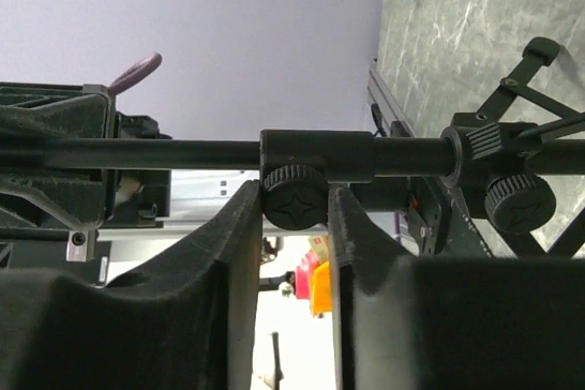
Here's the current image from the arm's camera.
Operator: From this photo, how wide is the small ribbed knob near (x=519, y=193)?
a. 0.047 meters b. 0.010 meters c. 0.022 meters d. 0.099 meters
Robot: c
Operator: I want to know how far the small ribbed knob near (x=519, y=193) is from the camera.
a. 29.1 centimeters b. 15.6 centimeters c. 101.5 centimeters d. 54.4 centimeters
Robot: b
